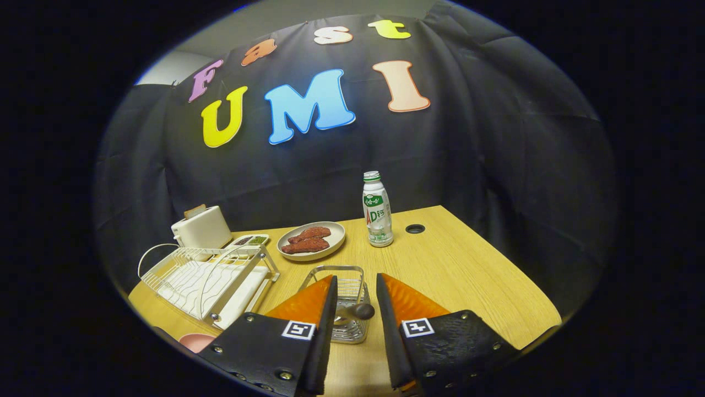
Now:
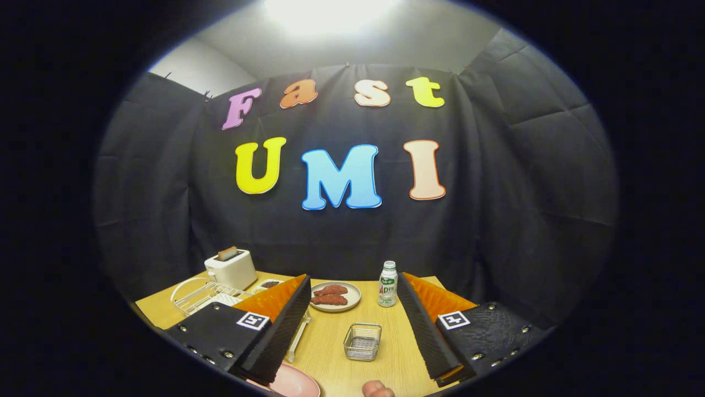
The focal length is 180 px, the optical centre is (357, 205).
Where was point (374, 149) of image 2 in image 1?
[340, 71]
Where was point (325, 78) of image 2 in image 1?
[285, 35]
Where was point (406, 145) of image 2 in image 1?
[376, 66]
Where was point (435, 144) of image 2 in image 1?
[407, 63]
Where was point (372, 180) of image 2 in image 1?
[341, 97]
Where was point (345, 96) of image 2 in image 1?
[305, 42]
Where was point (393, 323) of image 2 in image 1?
[393, 262]
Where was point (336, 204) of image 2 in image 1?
[304, 130]
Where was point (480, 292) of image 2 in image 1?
[500, 228]
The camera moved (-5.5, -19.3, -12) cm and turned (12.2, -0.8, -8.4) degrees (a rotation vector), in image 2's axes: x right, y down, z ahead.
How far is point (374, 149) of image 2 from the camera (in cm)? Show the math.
Same point in image 1: (340, 71)
Lens distortion: too large to triangulate
Depth by eye ≈ 75.5 cm
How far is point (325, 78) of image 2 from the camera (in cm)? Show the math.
Same point in image 1: (285, 35)
Lens distortion: too large to triangulate
Depth by eye ≈ 76.3 cm
